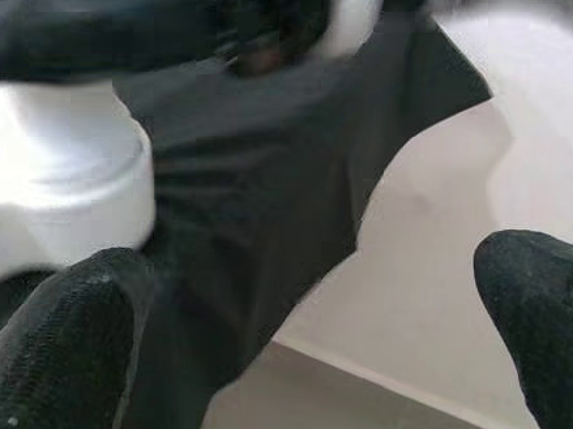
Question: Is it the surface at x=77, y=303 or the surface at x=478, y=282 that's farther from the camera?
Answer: The surface at x=478, y=282

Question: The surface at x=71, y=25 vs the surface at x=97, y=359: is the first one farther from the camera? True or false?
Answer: True

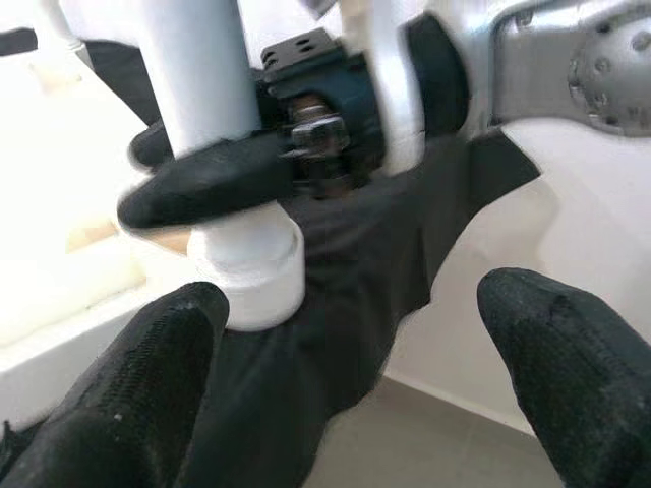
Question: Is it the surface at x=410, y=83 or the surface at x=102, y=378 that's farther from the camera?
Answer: The surface at x=410, y=83

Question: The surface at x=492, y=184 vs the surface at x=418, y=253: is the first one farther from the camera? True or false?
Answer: True

